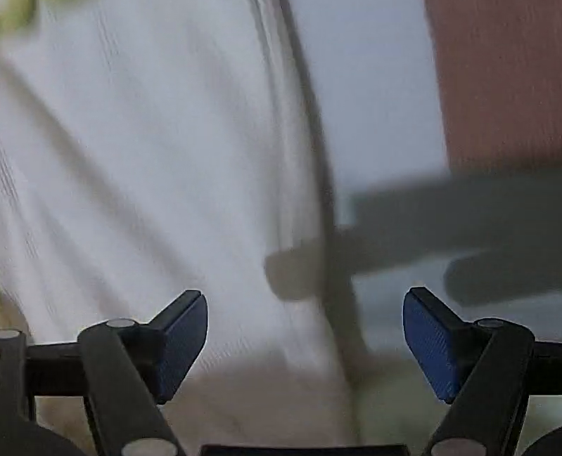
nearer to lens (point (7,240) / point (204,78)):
Point (204,78).
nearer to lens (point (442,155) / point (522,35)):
Point (522,35).
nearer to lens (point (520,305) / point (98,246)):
Point (520,305).
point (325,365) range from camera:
20.2 cm.
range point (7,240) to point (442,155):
25.1 cm.
